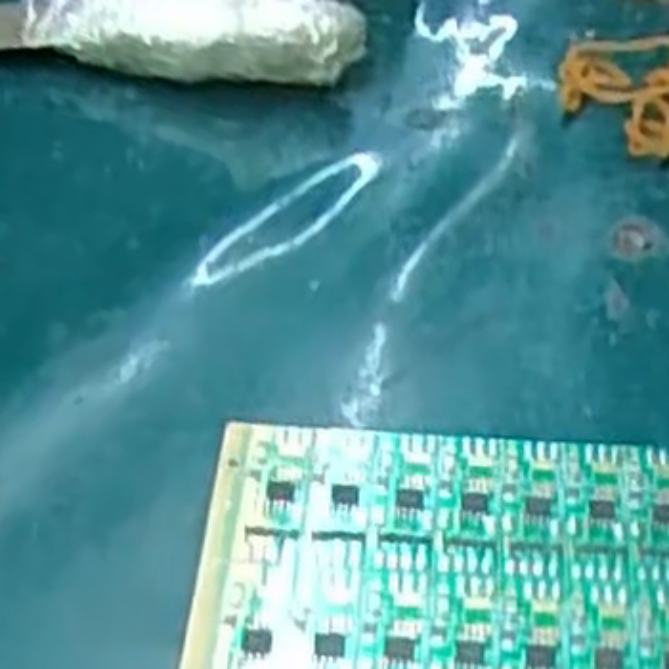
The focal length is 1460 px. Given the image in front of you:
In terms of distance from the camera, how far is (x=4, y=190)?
1.125ft

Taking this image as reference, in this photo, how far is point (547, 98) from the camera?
36.5cm

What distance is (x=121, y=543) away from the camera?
27.1cm

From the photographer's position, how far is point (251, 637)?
0.831 ft

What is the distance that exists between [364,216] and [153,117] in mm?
66

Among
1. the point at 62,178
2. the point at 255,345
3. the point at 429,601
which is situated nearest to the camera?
the point at 429,601

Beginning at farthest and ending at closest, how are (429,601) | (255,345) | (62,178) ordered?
1. (62,178)
2. (255,345)
3. (429,601)

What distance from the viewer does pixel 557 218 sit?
1.099ft

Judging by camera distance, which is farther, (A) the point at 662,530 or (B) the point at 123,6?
(B) the point at 123,6

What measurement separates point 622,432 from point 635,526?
0.025 metres

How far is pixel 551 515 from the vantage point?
27.1 centimetres

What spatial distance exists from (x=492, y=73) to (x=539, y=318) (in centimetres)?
9.0

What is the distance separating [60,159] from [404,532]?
0.446ft

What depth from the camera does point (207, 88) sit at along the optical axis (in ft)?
1.194

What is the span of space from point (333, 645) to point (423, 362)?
0.071 metres

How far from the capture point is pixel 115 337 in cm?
30.5

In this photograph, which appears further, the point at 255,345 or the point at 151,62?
the point at 151,62

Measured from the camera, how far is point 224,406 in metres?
0.296

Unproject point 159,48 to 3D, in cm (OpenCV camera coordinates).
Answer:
(-4.2, -6.9, 36.2)

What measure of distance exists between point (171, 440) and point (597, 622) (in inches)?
3.55

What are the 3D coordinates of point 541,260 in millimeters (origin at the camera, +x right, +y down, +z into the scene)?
(46, -16, 324)

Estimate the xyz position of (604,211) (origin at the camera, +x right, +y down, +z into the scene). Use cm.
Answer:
(6.3, -2.9, 33.7)

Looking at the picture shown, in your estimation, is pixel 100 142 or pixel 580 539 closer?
pixel 580 539
